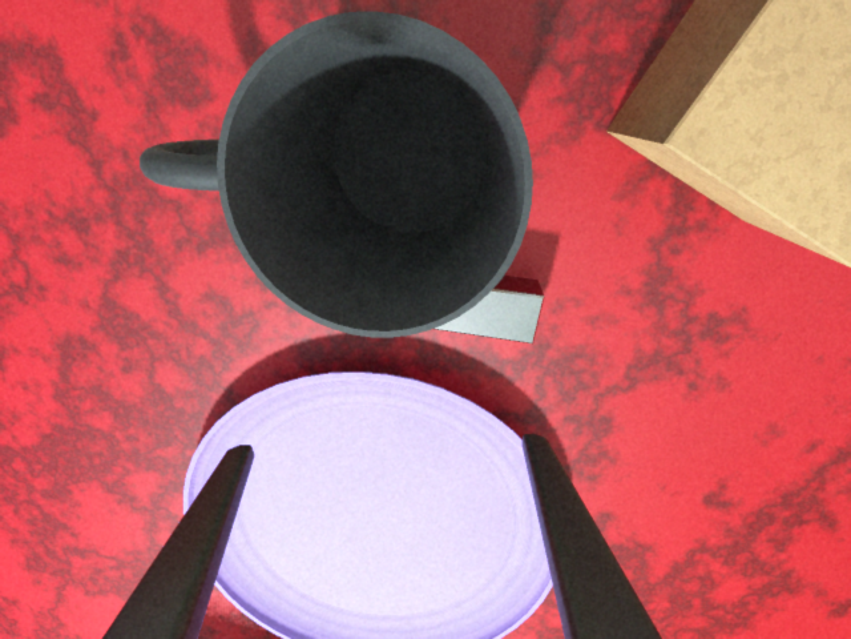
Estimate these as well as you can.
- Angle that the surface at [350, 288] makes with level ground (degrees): 88
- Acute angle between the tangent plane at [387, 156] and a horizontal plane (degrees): 0
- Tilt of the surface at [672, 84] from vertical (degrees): 0
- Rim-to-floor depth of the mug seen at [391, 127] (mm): 93
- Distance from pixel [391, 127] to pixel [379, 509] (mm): 206
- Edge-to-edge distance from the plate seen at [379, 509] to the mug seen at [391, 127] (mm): 62
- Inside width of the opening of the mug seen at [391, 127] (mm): 76
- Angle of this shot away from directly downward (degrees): 24
